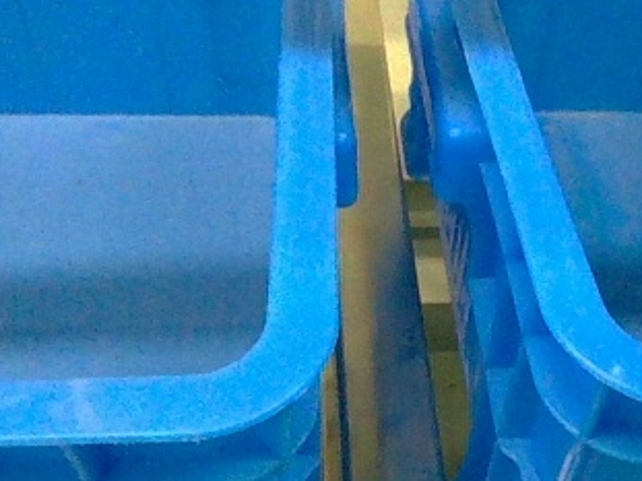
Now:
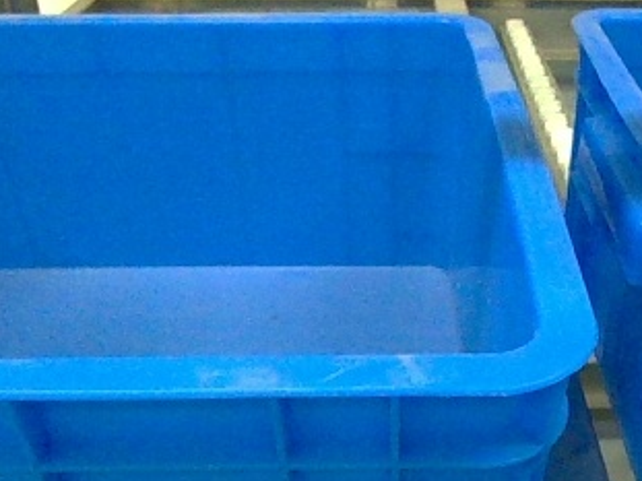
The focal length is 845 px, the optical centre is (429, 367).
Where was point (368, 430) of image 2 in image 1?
[49, 463]
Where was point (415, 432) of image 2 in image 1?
[116, 457]
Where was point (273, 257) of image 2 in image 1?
[78, 104]
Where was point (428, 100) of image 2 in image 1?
out of view
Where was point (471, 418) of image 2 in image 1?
[179, 444]
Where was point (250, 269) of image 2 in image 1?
[53, 118]
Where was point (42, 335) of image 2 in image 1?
out of view
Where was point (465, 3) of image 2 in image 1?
out of view
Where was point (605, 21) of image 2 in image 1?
out of view
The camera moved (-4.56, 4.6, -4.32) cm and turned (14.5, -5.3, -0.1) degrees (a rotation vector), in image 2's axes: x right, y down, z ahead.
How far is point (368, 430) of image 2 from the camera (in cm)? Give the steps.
In image 1: (49, 463)
Lens distortion: small
With the camera's turn undone = (49, 463) rotated by (-14.5, 5.3, 0.1) degrees = (119, 682)
Disparity in y = 682 − 430 = 252 px
Pixels from centre = 682 − 367 = 315 px
Depth = (focal length × move down − pixels from centre × move ahead) ÷ disparity = (845 × 4.6 − 315 × (-4.32)) ÷ 252 = (3887 − (-1360.8)) ÷ 252 = 5247.8 ÷ 252 = 20.8 cm
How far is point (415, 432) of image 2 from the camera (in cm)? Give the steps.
In image 1: (116, 457)
Lens distortion: small
With the camera's turn undone = (116, 457) rotated by (-14.5, 5.3, 0.1) degrees = (186, 678)
Disparity in y = 678 − 432 = 246 px
Pixels from centre = 678 − 367 = 311 px
Depth = (focal length × move down − pixels from centre × move ahead) ÷ disparity = (845 × 4.6 − 311 × (-4.32)) ÷ 246 = (3887 − (-1343.52)) ÷ 246 = 5230.52 ÷ 246 = 21.3 cm
